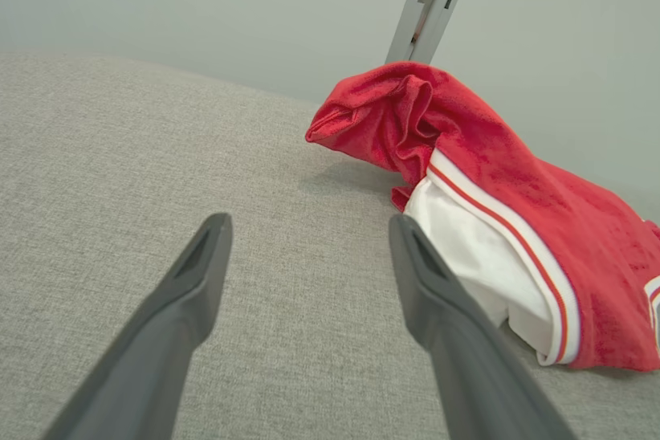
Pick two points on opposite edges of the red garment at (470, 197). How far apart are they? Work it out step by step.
Real span ≈ 24.4 cm
Opposite edges: (331, 94), (656, 334)
Span in the image = sqrt((656 - 331)^2 + (334 - 94)^2) = 404 px
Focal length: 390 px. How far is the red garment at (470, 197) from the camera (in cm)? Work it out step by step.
Distance from the camera = focal length * real span / span in the image = 390 * 24.4 / 404 = 23.6 cm
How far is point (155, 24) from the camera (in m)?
0.674
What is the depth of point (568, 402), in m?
0.200
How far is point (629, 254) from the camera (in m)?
0.290
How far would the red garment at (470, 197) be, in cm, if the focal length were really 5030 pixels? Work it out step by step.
Distance from the camera = focal length * real span / span in the image = 5030 * 24.4 / 404 = 303.8 cm
